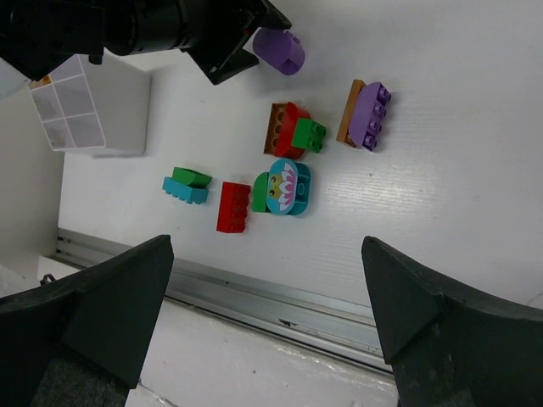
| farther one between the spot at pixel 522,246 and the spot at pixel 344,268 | The spot at pixel 344,268. |
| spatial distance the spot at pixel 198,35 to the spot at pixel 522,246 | 13.5 in. |
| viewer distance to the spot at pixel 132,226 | 22.8 in. |
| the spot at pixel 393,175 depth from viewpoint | 13.1 in. |
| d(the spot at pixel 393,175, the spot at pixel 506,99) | 4.5 in. |
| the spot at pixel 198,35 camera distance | 12.5 in. |
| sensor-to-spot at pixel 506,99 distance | 11.1 in. |
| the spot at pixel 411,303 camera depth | 3.6 in. |
